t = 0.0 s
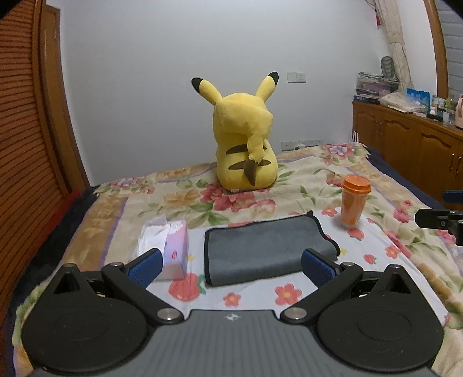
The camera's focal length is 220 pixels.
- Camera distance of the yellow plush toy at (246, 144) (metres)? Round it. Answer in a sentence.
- It's 0.74m away.
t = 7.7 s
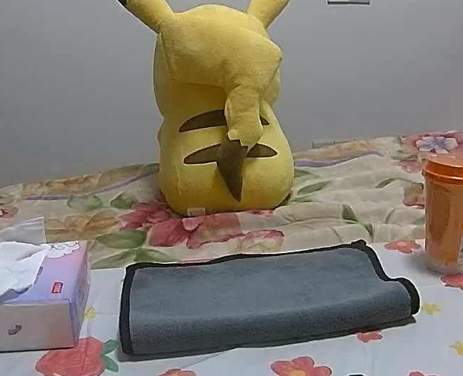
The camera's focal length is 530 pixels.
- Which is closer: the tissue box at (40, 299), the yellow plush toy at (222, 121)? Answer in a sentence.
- The tissue box is nearer the lens.
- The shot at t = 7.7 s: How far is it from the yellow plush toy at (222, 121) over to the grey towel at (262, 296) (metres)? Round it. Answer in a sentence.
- That's roughly 0.39m.
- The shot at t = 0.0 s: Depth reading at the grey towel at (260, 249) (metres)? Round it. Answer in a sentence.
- I'd say 0.48m.
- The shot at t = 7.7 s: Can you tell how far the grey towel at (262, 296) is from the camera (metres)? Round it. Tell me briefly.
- Roughly 0.55m.
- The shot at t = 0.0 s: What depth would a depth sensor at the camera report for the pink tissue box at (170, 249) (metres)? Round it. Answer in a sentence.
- That's 0.44m.
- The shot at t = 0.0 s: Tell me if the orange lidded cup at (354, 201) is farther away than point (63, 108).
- no
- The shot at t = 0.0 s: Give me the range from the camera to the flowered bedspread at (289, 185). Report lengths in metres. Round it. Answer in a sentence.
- The camera is 0.80m from the flowered bedspread at (289, 185).
